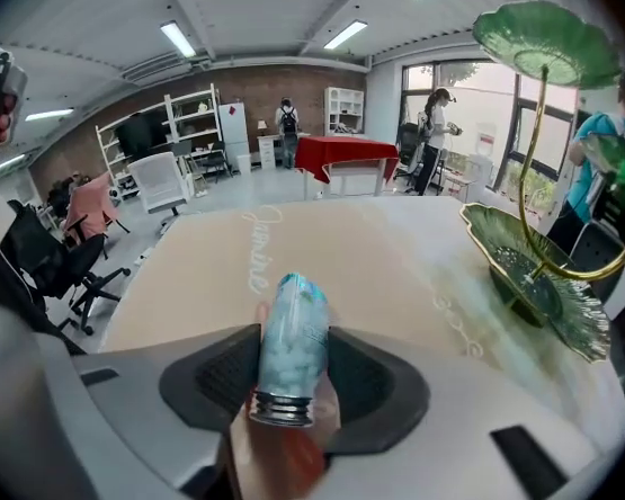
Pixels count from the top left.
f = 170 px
depth of the surface at (x=414, y=257): 17.9 cm
relative depth the surface at (x=395, y=259) wrt the surface at (x=158, y=340): 8.4 cm
far object the surface at (x=355, y=163) vs the surface at (x=177, y=135): The surface at (x=177, y=135)
camera range to the surface at (x=387, y=162): 127.7 cm
the surface at (x=144, y=179) depth from viewpoint: 106.4 cm
the surface at (x=177, y=135) ↔ the surface at (x=395, y=259) distance: 450.3 cm
